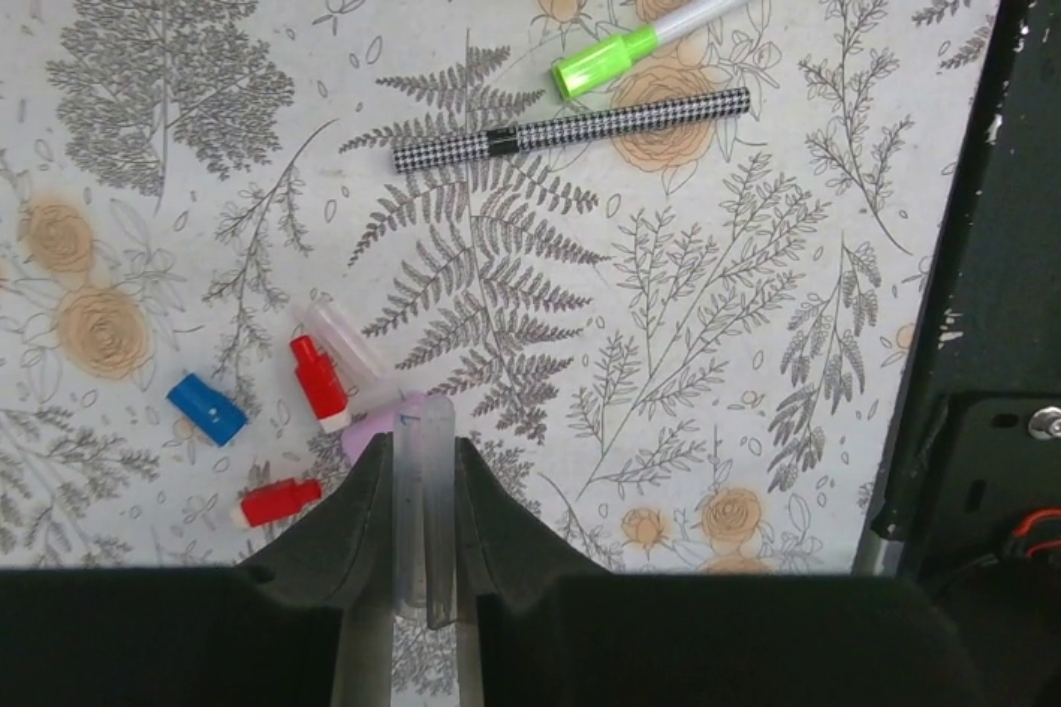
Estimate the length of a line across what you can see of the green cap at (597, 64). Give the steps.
Real size ~ 3.8 cm
Endpoints: (556, 85), (656, 35)
Size in pixels = sqrt((656 - 556)**2 + (85 - 35)**2) = 112 px
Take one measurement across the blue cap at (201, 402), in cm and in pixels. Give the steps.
Real size ~ 3.0 cm
Endpoints: (180, 382), (235, 433)
Size in pixels = sqrt((235 - 180)**2 + (433 - 382)**2) = 75 px
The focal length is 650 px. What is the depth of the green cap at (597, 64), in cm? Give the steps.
Distance from the camera = focal length * real size / size in pixels = 650 * 3.8 / 112 = 22.1 cm
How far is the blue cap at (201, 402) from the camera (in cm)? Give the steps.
Distance from the camera = focal length * real size / size in pixels = 650 * 3.0 / 75 = 26.0 cm
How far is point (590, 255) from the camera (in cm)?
25.3
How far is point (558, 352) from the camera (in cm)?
26.6
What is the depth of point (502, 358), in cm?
26.7
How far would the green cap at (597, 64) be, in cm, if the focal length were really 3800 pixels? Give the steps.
Distance from the camera = focal length * real size / size in pixels = 3800 * 3.8 / 112 = 128.9 cm
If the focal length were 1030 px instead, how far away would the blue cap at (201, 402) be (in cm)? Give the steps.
Distance from the camera = focal length * real size / size in pixels = 1030 * 3.0 / 75 = 41.2 cm
